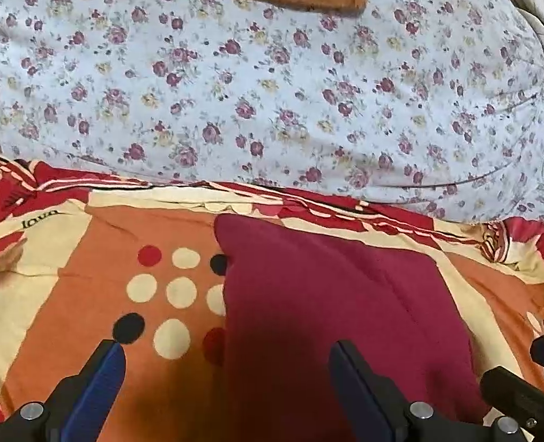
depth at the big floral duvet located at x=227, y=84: 45.6 cm
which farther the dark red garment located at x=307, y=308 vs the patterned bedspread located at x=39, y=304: the patterned bedspread
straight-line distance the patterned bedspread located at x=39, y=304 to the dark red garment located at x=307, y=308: 23.3 cm
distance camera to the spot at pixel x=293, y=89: 47.2 cm
